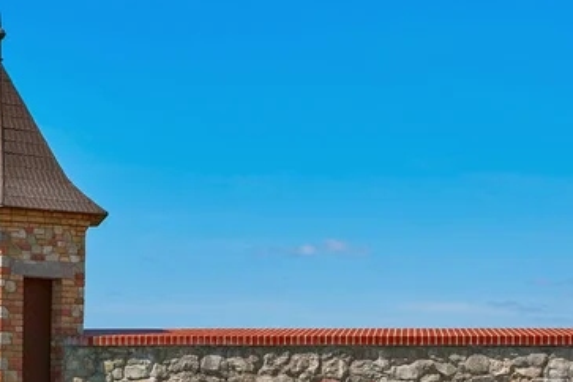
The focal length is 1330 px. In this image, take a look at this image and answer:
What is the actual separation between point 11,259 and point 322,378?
572cm

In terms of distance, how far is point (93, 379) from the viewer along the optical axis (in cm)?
2244

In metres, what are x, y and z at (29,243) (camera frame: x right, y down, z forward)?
(-4.47, 0.92, 22.97)

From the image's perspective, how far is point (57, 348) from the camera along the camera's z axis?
75.7 ft

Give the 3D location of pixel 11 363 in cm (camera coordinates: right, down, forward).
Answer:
(-471, 296, 2262)

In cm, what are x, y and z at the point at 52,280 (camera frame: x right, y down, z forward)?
(-413, 158, 2338)

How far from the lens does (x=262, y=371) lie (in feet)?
72.0

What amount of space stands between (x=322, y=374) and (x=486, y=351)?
270 centimetres

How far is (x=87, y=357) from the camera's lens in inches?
887

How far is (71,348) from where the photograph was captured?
22.7 metres

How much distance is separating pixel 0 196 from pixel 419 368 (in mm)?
7681

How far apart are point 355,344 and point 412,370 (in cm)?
101

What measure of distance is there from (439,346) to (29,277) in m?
7.15

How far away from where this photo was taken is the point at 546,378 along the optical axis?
21.6 m

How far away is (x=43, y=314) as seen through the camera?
2331 centimetres

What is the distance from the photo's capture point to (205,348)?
22134mm

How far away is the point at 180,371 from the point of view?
2210cm

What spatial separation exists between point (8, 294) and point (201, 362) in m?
3.56
